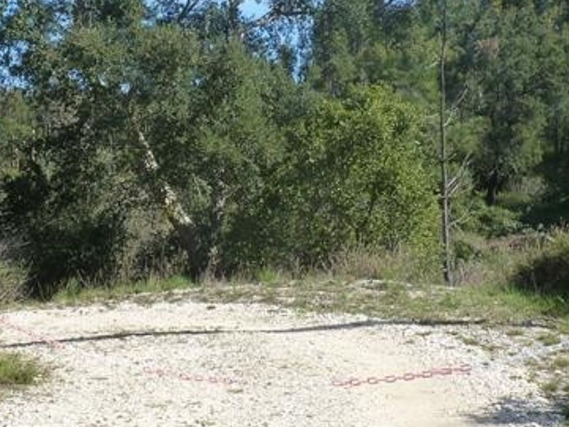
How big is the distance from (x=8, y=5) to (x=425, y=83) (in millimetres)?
17018

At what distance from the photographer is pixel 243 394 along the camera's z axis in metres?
7.10

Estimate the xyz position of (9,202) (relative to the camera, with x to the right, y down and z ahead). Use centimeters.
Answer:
(-655, -25, 2210)

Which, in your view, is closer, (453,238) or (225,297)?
(225,297)

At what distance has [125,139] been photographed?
2022cm

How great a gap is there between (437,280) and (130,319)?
6544 mm

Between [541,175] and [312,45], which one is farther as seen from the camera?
[541,175]

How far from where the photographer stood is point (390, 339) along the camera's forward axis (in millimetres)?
9430

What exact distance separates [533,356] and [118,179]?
14.2 m

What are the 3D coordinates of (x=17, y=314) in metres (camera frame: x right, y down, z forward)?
(-3.08, 1.17, 10.74)

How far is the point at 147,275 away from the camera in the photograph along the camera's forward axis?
17.5m

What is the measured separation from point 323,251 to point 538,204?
21.6 m

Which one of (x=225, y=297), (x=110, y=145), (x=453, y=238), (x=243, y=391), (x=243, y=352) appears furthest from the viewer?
(x=453, y=238)

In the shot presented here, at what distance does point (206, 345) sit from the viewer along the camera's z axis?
8.84 meters

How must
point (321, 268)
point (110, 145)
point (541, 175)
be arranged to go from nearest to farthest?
point (321, 268), point (110, 145), point (541, 175)

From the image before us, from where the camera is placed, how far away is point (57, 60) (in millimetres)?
19078

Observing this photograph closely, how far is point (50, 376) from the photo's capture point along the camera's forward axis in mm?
7199

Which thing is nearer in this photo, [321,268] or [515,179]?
[321,268]

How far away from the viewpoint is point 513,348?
8.98 meters

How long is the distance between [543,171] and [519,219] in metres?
5.53

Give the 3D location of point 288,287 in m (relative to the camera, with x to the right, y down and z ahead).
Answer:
(0.04, 0.98, 12.64)

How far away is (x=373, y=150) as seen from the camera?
2098cm

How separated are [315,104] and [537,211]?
64.6 ft
